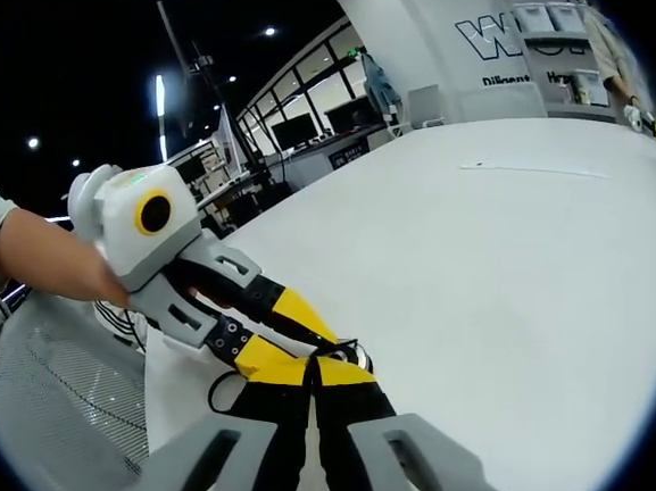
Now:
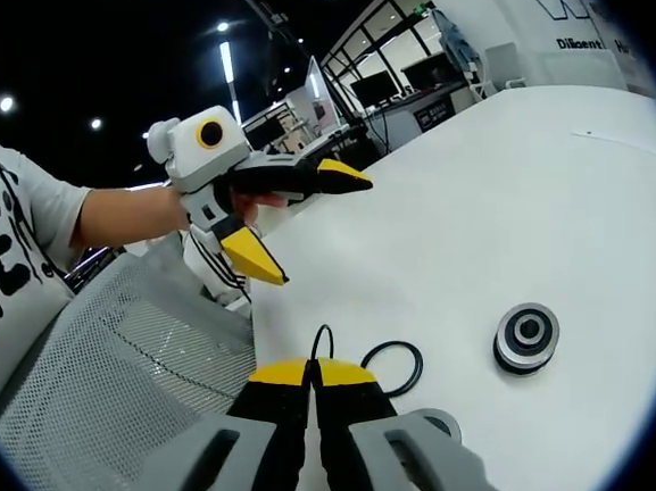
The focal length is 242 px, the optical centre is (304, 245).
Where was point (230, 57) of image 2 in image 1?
[162, 91]
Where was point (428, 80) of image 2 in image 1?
[348, 122]
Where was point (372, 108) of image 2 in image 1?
[290, 150]
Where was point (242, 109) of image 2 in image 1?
[169, 145]
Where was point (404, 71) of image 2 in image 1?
[327, 113]
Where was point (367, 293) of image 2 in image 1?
hidden
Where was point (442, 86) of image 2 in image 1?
[360, 129]
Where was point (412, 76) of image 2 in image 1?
[333, 119]
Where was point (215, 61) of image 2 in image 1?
[148, 94]
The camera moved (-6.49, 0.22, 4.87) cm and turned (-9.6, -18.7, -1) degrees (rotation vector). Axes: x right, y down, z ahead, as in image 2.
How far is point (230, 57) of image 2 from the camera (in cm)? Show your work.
Same point in image 1: (162, 91)
Lens distortion: too large to triangulate
Depth by eye ~ 251.7 cm
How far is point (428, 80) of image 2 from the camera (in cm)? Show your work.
Same point in image 1: (348, 122)
Lens distortion: too large to triangulate
Depth by eye ~ 204.0 cm
